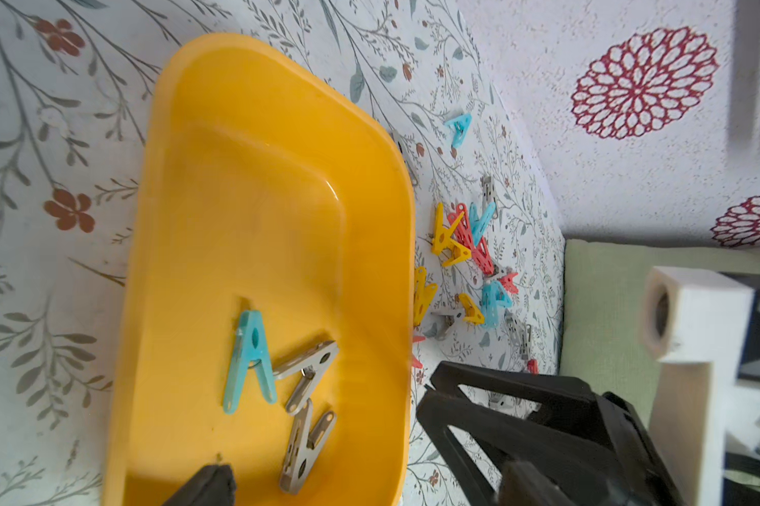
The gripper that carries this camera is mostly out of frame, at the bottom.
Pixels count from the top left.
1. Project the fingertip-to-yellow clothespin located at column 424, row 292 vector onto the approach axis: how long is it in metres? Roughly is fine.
about 0.26 m
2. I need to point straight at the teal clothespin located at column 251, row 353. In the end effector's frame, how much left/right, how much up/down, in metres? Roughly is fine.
left by 0.07 m, down by 0.04 m
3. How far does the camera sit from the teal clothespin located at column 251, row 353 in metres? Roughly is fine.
about 0.20 m
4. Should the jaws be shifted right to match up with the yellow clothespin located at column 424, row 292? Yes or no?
yes
